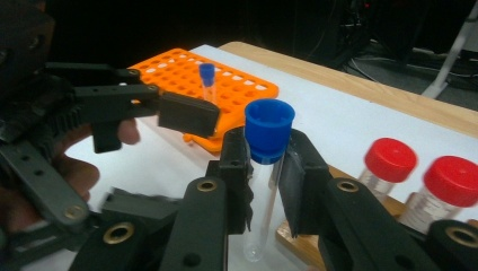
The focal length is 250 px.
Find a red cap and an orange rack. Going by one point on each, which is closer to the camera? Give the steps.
Red cap: pixel (450, 177), depth ~ 10.2 cm
Orange rack: pixel (169, 70), depth ~ 40.4 cm
Depths: 10.2 < 40.4
Closer to the camera: red cap
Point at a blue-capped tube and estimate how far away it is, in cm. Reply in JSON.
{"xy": [270, 113], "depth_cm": 7.1}
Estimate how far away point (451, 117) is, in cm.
35.5
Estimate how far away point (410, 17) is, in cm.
135.4
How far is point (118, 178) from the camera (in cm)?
29.2
